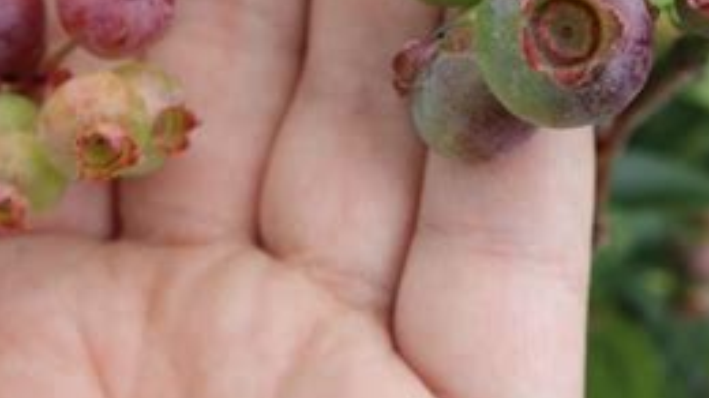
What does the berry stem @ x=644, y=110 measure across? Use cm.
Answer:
around 0.3 cm
